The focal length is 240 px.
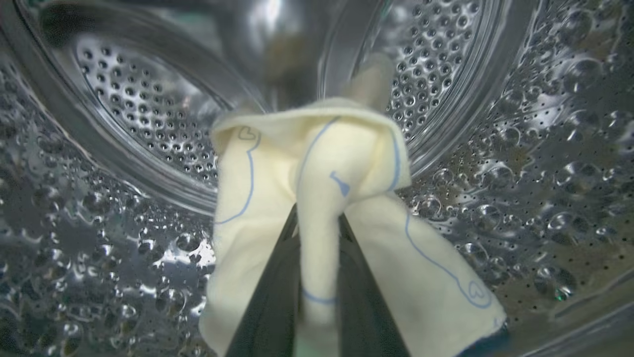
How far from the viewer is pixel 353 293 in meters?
0.063

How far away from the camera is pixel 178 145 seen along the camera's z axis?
296 mm

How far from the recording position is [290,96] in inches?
10.58

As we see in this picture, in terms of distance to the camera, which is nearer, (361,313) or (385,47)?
(361,313)

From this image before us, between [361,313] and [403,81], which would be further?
[403,81]

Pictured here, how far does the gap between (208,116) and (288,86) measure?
0.101 metres

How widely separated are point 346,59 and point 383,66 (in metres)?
0.046

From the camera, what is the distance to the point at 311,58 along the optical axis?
0.250 metres

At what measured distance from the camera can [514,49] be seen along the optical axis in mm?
240

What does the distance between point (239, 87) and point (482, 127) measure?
0.269 meters

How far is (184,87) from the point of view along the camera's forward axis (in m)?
0.262

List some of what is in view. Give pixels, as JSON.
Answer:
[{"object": "pale yellow garment", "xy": [346, 149]}]

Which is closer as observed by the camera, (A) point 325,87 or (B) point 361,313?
(B) point 361,313

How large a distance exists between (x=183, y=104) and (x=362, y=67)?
0.206 meters

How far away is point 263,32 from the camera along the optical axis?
0.749 ft

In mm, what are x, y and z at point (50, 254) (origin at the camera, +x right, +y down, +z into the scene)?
(-209, 64, 177)

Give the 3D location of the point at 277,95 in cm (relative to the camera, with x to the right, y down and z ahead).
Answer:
(-4.4, -8.4, 26.6)

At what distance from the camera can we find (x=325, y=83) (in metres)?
0.268
